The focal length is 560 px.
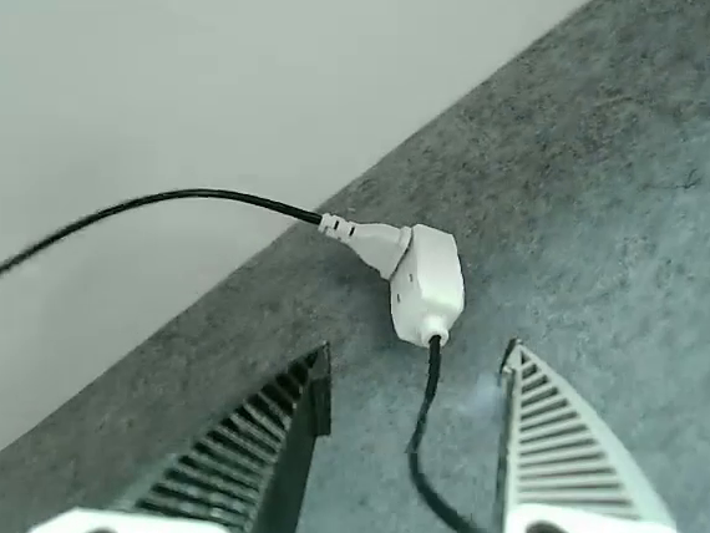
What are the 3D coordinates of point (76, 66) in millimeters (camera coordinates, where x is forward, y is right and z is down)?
(226, -110, -79)

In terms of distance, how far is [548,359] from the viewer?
0.222m

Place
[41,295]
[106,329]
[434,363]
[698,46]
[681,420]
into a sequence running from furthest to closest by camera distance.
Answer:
[106,329] > [41,295] > [698,46] > [434,363] > [681,420]

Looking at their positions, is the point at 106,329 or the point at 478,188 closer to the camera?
the point at 478,188

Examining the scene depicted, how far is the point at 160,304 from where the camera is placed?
33.4cm

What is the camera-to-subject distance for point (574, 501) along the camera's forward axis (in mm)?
80

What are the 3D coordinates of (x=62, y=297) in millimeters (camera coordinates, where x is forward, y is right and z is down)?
(302, -156, 16)

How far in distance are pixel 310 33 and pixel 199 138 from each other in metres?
0.072

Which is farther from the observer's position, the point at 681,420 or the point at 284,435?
the point at 681,420

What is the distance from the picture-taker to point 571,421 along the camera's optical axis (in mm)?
97

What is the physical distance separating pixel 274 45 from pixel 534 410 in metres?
0.214

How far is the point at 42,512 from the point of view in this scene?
11.39 inches

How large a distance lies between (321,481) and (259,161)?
0.163 metres

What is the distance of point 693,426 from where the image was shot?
0.634 feet

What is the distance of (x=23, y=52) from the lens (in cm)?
21.3

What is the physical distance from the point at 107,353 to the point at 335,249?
15.9 centimetres

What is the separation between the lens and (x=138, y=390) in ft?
1.010

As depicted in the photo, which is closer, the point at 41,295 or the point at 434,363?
the point at 434,363

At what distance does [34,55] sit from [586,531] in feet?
0.779

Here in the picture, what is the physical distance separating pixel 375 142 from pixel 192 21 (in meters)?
0.123

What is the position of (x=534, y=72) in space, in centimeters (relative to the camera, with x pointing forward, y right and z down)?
(29.7, 9.4, -10.1)

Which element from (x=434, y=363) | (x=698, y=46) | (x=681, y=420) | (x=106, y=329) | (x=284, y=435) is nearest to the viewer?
(x=284, y=435)

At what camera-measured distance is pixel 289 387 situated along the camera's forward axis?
0.113 m
